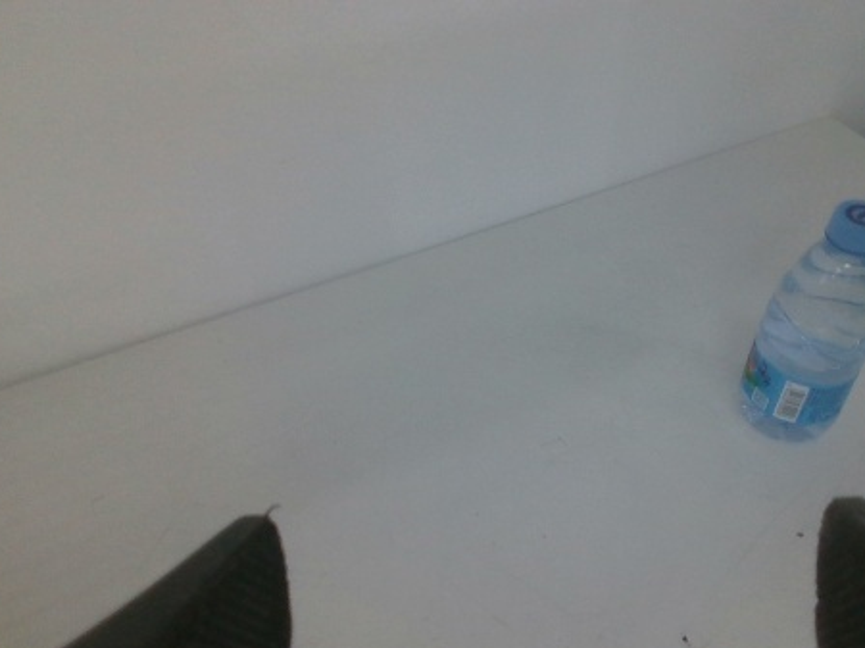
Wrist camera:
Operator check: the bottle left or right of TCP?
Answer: right
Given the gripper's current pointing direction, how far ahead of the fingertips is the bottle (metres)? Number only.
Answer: 0.357
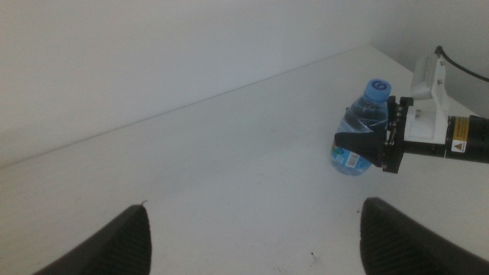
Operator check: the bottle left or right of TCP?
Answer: right
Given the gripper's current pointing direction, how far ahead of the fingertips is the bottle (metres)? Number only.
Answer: 0.356
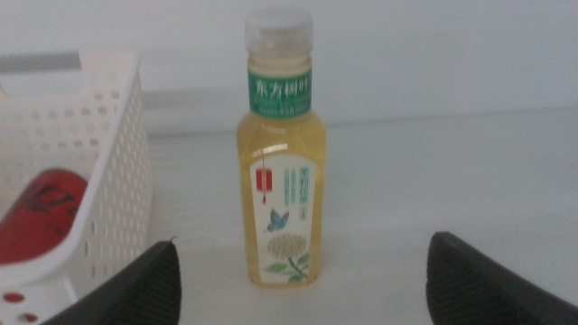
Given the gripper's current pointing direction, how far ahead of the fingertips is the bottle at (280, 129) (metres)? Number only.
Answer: 0.140
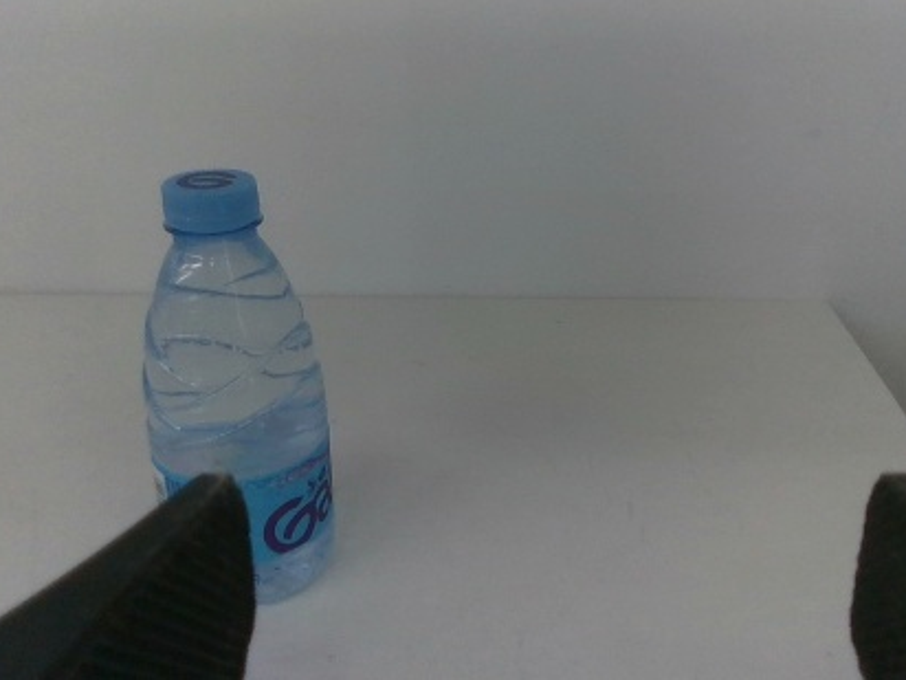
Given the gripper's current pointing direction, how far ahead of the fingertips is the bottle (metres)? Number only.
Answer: 0.211
